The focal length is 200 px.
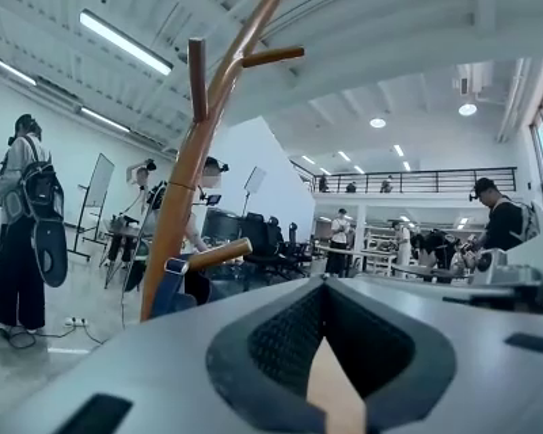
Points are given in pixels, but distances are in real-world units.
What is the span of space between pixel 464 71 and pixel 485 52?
3.482 m

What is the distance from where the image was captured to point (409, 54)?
41.81 inches

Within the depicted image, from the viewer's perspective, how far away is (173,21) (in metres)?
1.517

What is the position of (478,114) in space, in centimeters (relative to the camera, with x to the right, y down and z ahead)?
(589.0, -276.9, 347.4)

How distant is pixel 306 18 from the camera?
1.221 metres

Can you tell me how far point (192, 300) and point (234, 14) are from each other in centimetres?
222.6

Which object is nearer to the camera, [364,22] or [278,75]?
[364,22]

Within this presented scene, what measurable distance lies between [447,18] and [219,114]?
1.989m

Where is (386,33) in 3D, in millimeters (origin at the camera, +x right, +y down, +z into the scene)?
(902, -1548, 1100)

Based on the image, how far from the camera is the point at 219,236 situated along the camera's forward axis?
3.581 m

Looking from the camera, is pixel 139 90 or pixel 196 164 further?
pixel 139 90

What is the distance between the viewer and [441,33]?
82.5cm

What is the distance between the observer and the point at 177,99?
9.982 feet

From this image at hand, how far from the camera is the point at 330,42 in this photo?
1403 mm

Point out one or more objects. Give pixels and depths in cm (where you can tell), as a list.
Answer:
- dark blue cap (167, 294): 19.1 cm
- wooden coat rack (183, 178): 22.0 cm
- backpack (42, 193)

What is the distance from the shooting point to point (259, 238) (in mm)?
4000

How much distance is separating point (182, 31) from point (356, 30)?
183.8 centimetres

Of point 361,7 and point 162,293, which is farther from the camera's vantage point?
point 361,7
